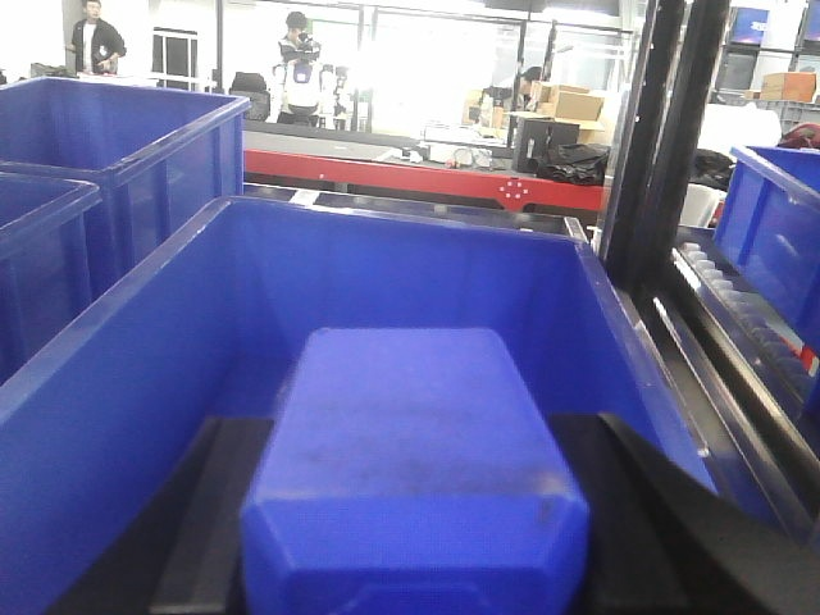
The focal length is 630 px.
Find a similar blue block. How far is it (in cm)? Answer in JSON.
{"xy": [410, 386], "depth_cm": 9.9}
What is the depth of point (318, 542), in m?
0.069
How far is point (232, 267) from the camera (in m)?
0.615
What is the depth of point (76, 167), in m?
1.058
